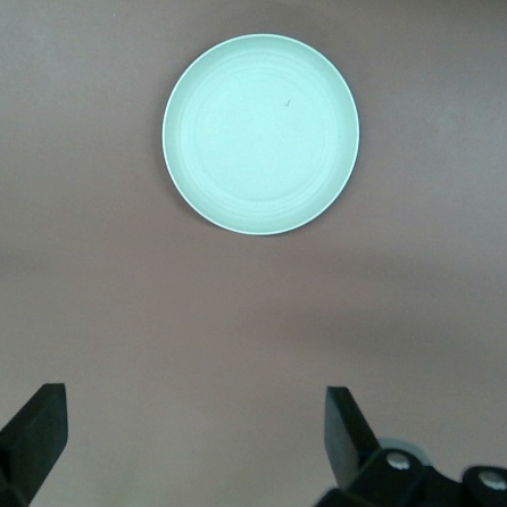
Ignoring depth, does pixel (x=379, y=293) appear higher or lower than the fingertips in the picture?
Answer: Higher.
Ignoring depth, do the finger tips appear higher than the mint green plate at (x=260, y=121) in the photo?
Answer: No.
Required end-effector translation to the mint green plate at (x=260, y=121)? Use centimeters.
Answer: Right 5.2 cm, up 15.3 cm, forward 37.2 cm.
